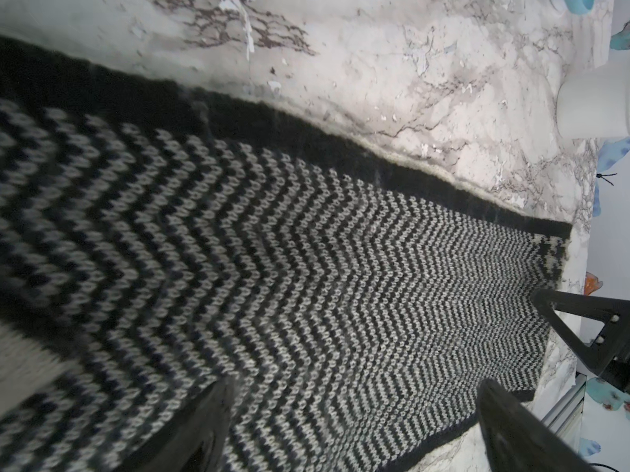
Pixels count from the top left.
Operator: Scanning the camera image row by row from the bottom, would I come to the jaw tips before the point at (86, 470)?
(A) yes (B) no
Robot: B
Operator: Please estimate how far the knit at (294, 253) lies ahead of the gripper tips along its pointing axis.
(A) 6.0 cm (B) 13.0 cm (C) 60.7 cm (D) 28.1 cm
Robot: A
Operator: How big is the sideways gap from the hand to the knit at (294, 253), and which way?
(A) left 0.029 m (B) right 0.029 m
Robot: A
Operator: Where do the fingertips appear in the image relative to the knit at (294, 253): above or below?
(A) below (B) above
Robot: A
